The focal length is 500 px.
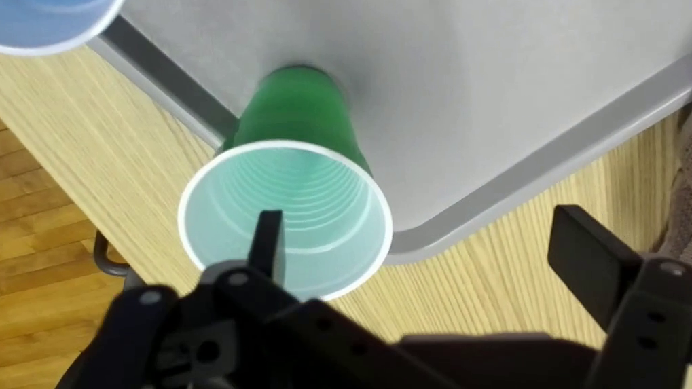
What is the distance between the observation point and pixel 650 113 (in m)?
0.304

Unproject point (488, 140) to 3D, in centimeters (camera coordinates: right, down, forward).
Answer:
(9.3, -3.6, 32.9)

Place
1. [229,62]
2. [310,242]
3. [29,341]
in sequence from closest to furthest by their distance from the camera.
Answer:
[310,242] < [229,62] < [29,341]

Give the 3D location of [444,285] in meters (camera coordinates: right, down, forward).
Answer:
(0.080, 0.074, 0.413)

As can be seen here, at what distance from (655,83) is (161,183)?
324 millimetres

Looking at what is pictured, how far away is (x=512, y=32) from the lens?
0.939 feet

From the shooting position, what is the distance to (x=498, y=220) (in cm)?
37.4

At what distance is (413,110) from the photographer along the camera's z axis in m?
0.313

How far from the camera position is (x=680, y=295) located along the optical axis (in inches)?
4.10

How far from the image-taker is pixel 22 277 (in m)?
1.411

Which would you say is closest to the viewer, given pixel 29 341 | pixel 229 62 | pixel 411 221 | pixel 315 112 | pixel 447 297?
pixel 315 112

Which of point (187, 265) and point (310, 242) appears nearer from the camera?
point (310, 242)

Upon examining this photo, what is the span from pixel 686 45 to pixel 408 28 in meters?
0.163

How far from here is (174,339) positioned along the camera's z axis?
10.1 centimetres

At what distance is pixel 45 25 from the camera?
0.174 metres

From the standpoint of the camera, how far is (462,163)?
1.110 ft

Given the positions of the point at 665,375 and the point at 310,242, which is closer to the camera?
the point at 665,375

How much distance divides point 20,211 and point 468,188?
1.317m

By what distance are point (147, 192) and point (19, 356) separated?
1.677 metres

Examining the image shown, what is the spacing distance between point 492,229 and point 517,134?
0.276 feet

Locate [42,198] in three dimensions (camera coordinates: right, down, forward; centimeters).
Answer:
(-78.3, 1.0, 124.7)

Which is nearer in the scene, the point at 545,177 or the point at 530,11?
the point at 530,11

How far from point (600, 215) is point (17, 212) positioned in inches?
54.43
